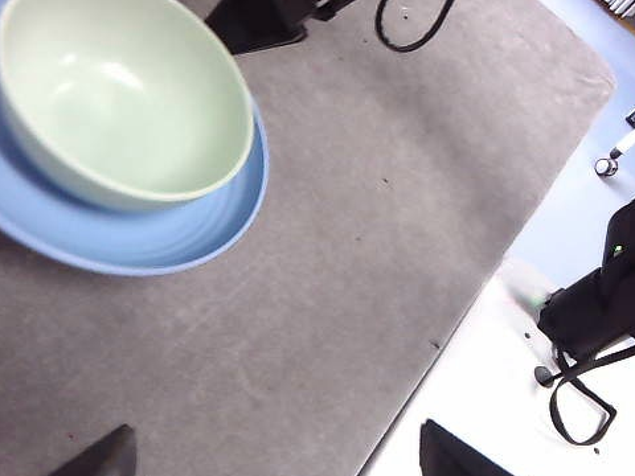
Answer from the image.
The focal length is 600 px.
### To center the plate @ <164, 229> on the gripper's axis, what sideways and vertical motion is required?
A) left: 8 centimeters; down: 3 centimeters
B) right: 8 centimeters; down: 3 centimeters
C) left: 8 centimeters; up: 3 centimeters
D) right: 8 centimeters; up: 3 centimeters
A

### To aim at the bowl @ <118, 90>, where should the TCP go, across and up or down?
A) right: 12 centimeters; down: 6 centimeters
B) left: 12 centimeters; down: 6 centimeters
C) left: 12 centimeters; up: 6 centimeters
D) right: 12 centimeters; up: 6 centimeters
C

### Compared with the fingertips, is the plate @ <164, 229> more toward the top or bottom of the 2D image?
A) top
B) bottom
A

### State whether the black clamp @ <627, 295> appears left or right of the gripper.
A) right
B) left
A

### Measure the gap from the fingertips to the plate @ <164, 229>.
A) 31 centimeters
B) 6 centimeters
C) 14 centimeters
A

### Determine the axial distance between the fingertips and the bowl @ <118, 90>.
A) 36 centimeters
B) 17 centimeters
A

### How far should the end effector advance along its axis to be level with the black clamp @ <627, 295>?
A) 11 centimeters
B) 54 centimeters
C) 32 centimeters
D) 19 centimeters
C

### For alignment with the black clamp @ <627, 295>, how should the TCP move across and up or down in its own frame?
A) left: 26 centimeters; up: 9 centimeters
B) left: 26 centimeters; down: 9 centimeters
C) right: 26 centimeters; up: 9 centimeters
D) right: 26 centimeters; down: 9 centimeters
D

